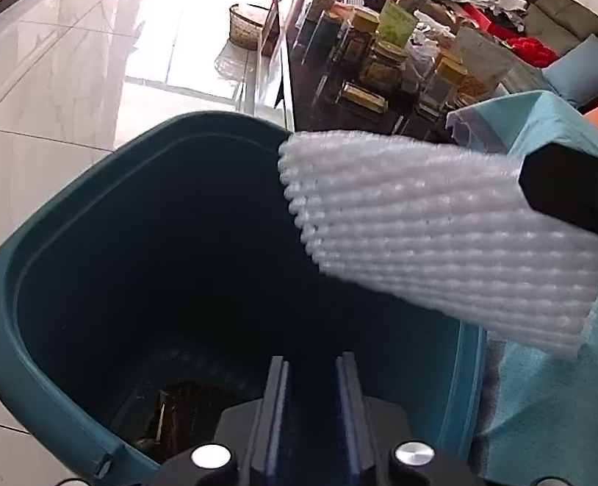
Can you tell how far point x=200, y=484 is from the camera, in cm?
That's 7 cm.
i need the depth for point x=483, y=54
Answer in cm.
I'd say 103 cm.
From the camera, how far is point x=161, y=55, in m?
The camera is 1.70 m from point x=161, y=55.
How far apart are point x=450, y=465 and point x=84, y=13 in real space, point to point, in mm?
~2300 mm
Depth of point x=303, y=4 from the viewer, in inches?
Approximately 51 in.
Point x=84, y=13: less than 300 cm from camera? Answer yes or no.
Yes.
